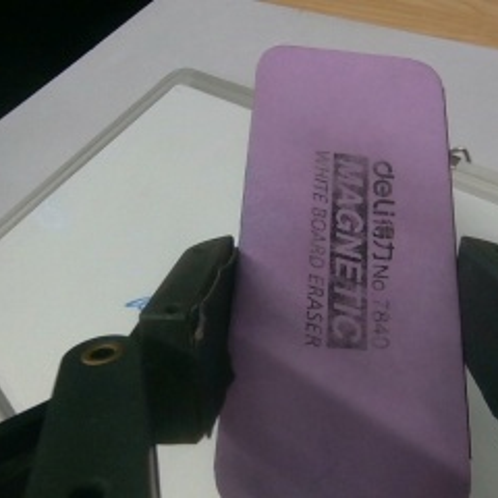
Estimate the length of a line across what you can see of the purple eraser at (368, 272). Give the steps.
Real size ≈ 4.5 cm
Endpoints: (239, 272), (455, 272)
Size in the image = 455 - 239 = 216 px
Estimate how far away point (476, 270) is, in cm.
8.7
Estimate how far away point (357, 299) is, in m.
0.090
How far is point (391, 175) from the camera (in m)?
0.099
